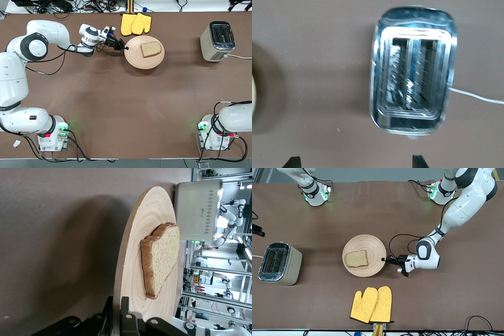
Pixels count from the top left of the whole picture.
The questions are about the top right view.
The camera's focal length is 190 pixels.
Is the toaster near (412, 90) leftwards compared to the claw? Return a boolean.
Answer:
false
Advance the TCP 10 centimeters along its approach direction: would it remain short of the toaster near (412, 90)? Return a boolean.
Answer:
true
